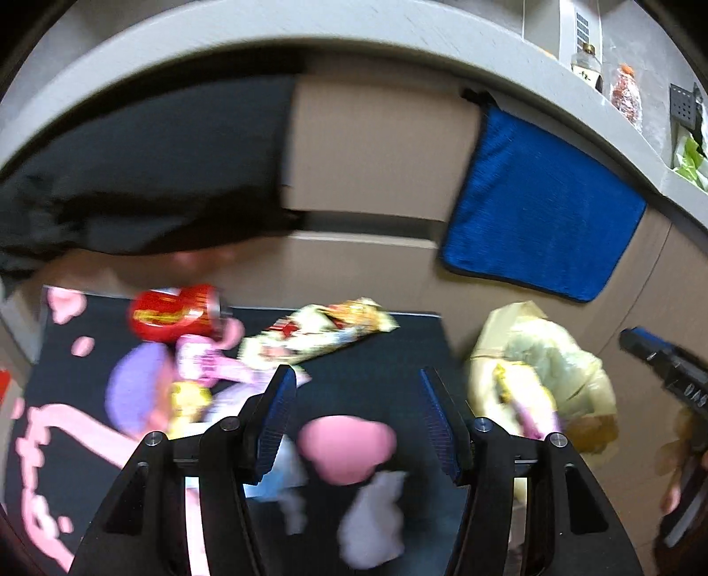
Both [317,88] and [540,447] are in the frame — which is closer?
[540,447]

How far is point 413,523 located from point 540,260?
32.2cm

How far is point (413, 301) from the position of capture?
0.321 metres

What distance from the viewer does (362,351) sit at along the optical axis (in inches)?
10.87

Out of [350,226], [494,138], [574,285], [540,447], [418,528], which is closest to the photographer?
[540,447]

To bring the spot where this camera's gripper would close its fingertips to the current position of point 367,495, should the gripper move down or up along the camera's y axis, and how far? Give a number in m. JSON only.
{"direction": "down", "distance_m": 0.099}

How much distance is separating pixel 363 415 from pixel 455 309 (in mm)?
187

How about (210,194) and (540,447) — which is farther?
(210,194)

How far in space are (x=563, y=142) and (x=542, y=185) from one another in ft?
0.203

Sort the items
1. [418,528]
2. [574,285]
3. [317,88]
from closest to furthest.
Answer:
[418,528], [317,88], [574,285]

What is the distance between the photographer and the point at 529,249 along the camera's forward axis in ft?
0.905

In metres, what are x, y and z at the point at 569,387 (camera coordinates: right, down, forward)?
(0.307, 0.126, 0.285)

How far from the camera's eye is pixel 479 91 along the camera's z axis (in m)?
0.190

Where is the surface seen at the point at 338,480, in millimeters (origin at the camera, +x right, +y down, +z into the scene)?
(-13, 139, 175)

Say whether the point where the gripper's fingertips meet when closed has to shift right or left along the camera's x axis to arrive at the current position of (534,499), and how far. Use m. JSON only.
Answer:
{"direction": "right", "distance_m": 0.051}

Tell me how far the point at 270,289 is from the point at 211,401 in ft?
0.454

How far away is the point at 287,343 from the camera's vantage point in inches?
9.77

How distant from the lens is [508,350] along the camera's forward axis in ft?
1.050

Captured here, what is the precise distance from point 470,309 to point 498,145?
20.9cm

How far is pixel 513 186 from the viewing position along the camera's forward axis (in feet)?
0.743

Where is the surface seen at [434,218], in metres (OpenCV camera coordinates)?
(0.079, -0.081, 0.256)

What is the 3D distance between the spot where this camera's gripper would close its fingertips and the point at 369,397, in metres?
0.120

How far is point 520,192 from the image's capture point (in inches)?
9.09

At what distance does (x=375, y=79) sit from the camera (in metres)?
0.171

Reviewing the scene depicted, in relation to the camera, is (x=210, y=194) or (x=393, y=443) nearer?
(x=210, y=194)

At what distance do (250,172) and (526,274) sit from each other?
328mm

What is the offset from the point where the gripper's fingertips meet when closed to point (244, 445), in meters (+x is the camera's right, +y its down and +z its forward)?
(-0.033, 0.009, -0.062)
